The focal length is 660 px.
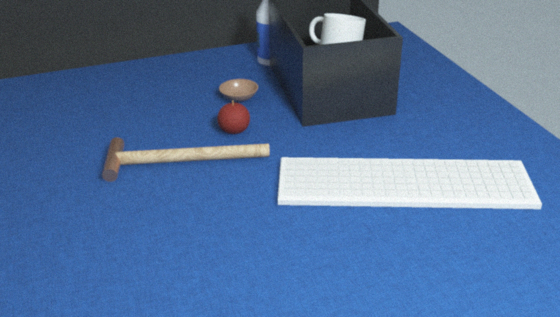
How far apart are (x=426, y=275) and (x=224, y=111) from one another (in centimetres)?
52.0

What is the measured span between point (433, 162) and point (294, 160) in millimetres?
251

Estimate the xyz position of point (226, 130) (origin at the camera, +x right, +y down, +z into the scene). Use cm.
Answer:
(-10.3, -5.5, 129.3)

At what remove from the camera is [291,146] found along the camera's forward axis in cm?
127.4

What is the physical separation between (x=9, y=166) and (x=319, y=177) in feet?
1.89

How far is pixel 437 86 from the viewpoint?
148.0 centimetres

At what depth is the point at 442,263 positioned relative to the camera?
3.251 feet

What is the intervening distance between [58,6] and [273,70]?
1.854 ft

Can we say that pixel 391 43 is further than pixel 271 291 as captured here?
Yes

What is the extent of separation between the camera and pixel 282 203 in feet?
3.65

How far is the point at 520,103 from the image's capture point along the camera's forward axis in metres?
2.70

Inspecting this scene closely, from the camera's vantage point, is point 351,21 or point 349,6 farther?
point 349,6

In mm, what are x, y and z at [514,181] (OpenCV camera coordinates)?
(400, 40, 1137)

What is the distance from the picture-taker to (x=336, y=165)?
118.7 centimetres

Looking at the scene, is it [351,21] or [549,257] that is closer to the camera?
[549,257]

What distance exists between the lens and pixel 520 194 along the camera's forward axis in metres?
1.11

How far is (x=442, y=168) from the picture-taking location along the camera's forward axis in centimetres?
117.5
